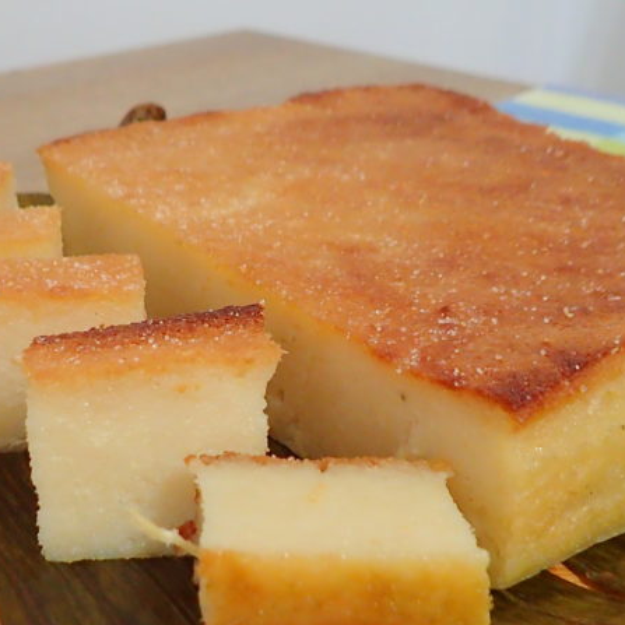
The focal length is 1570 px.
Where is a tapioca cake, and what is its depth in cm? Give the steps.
Location: (336, 578)
Opposite edges: (199, 541), (487, 617)
Size in the image = √((487 − 199)² + (617 − 541)²) = 298 px
True size ≈ 5.4 cm
Depth = focal length × true size ÷ size in the image = 1570 × 5.4 ÷ 298 = 28.4 cm
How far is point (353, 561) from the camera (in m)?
0.282
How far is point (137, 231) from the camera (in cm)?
39.4
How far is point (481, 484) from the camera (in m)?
0.310
